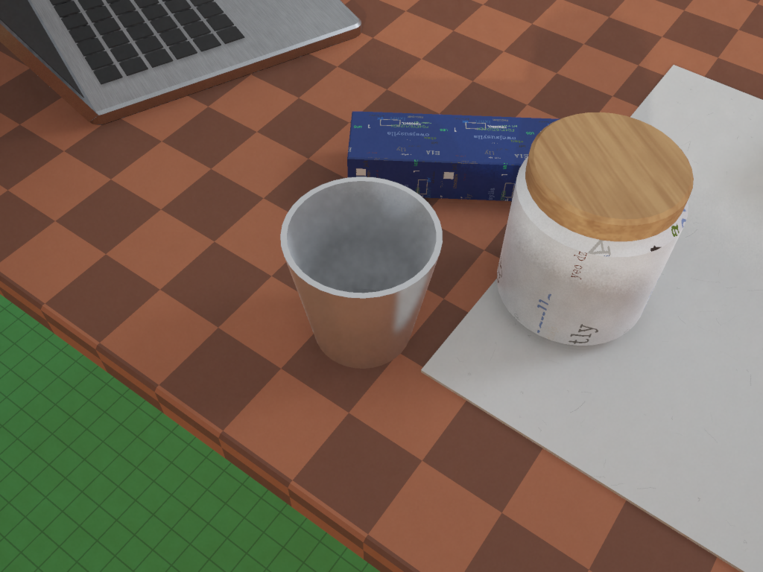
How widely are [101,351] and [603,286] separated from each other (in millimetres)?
268

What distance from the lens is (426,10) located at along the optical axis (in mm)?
623

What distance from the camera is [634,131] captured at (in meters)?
0.38

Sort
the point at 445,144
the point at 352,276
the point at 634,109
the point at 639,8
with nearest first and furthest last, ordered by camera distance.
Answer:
the point at 352,276, the point at 445,144, the point at 634,109, the point at 639,8

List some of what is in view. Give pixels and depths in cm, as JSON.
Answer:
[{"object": "cup", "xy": [361, 257], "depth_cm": 42.5}]

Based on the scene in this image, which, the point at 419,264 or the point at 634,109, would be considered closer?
the point at 419,264

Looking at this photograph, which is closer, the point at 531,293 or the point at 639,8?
the point at 531,293

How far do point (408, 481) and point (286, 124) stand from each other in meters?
0.28

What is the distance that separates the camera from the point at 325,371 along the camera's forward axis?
0.41m

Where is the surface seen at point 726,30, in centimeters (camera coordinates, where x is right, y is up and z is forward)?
(27.5, 20.4, 61.1)

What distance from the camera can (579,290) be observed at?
379 millimetres

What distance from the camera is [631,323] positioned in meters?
0.41

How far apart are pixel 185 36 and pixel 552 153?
33.3cm

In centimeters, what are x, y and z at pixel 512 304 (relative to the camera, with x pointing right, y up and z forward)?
(7.2, -1.0, 42.1)

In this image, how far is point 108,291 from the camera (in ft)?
1.45

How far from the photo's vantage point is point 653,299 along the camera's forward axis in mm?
442

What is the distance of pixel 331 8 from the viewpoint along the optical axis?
0.60 meters

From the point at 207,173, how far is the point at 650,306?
28.9cm
